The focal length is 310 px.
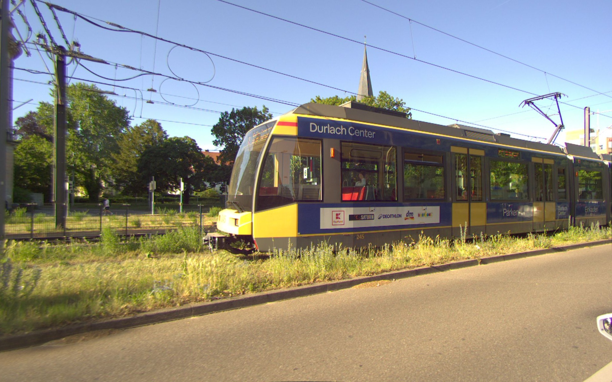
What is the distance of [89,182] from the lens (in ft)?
198

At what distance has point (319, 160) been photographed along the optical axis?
626 centimetres

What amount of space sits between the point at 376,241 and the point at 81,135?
223 feet

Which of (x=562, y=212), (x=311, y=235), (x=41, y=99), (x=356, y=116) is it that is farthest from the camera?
(x=41, y=99)

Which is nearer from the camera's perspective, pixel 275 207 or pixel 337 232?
pixel 275 207

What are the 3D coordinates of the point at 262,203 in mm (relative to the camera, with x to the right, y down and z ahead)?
(-861, 184, 5915)

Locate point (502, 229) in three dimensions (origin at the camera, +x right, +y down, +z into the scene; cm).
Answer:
(597, 108, 966)

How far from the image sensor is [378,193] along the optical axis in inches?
285

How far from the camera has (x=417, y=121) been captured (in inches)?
322

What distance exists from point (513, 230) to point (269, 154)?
26.4 feet

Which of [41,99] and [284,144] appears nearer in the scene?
[284,144]

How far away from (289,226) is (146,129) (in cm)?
6061

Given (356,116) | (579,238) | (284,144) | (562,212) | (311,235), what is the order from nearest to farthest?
1. (311,235)
2. (356,116)
3. (284,144)
4. (579,238)
5. (562,212)

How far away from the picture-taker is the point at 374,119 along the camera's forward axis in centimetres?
742

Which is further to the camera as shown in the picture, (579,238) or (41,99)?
(41,99)

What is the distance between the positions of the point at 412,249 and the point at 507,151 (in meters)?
5.30

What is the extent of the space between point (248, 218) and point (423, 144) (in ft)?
15.7

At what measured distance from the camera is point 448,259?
6.56 m

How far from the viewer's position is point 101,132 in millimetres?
57925

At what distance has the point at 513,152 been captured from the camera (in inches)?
398

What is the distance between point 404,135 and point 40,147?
71756 millimetres

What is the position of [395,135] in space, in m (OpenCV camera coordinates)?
(2.08, -1.32, 7.46)

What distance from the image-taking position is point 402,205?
24.6ft
